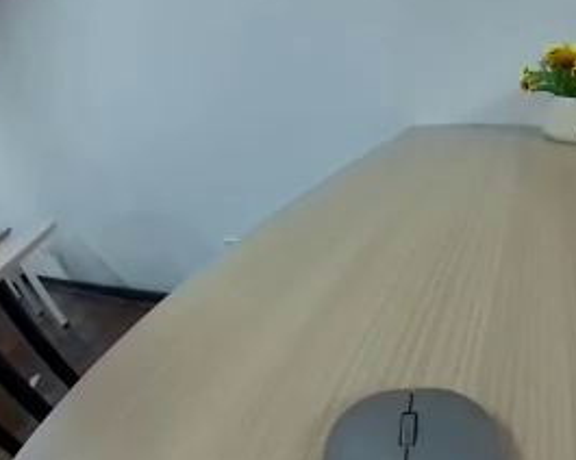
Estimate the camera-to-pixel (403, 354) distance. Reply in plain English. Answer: Pixel (403, 354) sits 0.141 m from the camera.
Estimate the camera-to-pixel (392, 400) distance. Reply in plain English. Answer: Pixel (392, 400) sits 0.092 m from the camera.
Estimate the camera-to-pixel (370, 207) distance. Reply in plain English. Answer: Pixel (370, 207) sits 0.333 m from the camera.
